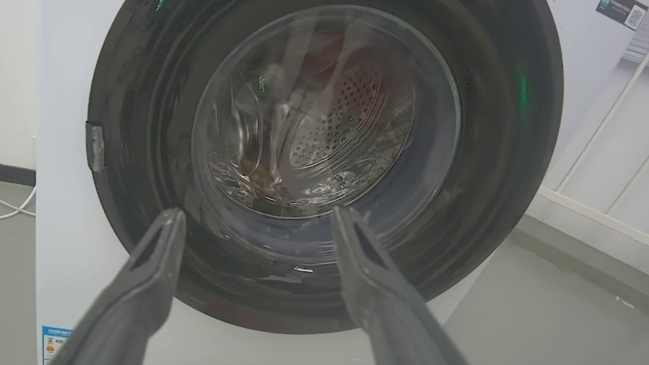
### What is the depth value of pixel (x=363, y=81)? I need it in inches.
18 in.

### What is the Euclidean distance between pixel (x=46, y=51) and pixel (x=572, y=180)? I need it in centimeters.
Close to 195 cm.

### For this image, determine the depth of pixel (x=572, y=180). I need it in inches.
Around 69 in.

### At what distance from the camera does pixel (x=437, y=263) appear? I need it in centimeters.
52 cm.

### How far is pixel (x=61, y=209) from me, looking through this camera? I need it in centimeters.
Looks like 41 cm.

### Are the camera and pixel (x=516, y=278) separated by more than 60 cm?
yep

